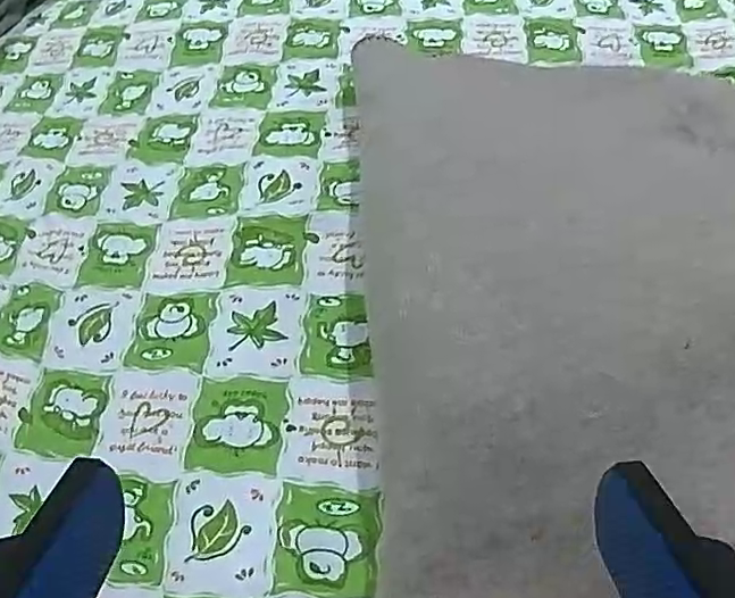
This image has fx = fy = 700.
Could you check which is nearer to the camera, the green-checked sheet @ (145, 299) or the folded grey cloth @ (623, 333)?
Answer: The folded grey cloth.
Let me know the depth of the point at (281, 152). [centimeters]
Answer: Approx. 39.0 cm.
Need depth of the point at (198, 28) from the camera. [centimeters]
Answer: Approx. 46.7 cm.
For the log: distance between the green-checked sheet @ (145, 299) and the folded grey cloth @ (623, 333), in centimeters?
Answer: Approx. 21.7 cm.
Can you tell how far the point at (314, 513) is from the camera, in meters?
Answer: Approx. 0.248 m.
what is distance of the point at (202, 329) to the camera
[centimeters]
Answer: Approx. 31.0 cm.
